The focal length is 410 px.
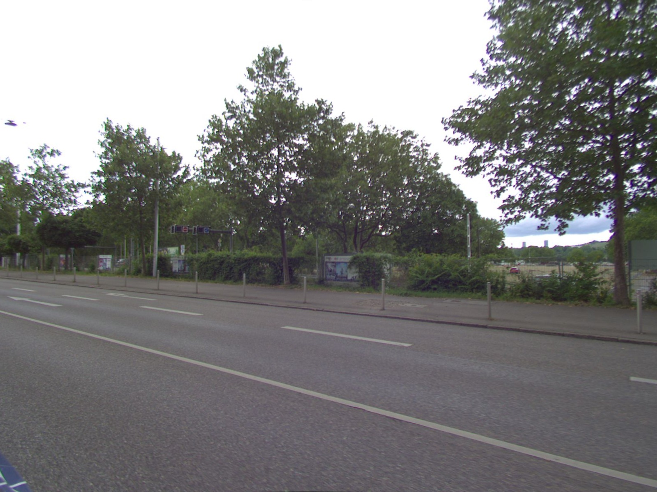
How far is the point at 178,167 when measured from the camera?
2680cm

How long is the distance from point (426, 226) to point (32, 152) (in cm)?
3644

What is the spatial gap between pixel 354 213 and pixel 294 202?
668 inches

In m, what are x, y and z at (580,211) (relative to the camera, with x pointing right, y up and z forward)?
(7.94, 1.05, 13.30)

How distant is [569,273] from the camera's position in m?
14.0

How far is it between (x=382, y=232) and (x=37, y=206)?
33.8m

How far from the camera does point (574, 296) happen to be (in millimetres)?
13515

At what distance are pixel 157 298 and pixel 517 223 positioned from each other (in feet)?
46.5

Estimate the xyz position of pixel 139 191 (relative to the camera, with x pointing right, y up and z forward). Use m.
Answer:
(-11.24, 3.16, 23.83)

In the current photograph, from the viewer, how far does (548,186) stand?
45.2 feet

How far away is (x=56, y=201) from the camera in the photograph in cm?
3752

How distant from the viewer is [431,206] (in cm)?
3375

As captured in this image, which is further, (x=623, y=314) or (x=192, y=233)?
(x=192, y=233)

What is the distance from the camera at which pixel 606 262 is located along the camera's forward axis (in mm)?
13403

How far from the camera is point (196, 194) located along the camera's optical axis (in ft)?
193

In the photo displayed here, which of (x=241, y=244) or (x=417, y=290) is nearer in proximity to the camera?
(x=417, y=290)

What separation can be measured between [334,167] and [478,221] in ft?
59.8

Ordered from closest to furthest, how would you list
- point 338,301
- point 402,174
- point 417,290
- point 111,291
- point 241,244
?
point 338,301, point 417,290, point 111,291, point 402,174, point 241,244

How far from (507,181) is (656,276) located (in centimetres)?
504

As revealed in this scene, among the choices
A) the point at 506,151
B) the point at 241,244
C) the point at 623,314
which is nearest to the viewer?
the point at 623,314

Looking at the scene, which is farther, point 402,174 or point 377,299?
point 402,174

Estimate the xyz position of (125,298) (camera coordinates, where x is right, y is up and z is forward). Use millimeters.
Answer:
(-8030, -2017, 15814)

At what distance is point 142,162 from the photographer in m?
23.9
